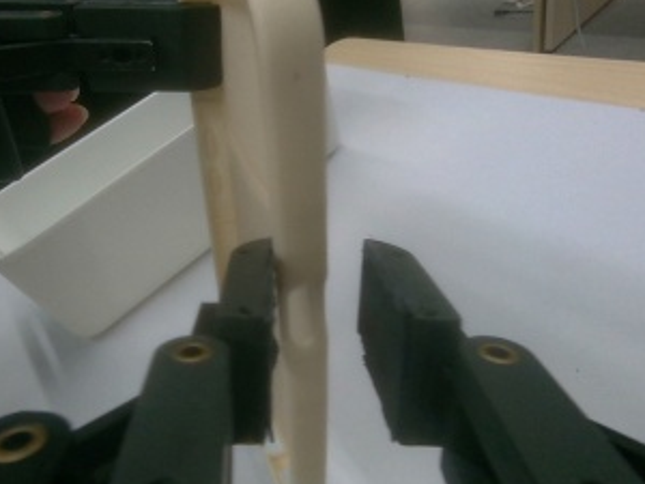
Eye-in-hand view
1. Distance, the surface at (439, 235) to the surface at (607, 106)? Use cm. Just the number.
16.4
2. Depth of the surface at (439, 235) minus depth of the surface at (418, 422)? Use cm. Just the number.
22.8
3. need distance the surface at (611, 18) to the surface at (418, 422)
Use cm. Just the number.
215.7
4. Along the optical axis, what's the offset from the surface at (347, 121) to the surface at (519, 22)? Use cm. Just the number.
152.6
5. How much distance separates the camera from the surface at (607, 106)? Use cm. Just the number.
35.3
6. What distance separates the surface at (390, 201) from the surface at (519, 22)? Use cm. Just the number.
197.2
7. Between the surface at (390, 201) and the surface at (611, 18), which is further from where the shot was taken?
surface at (611, 18)
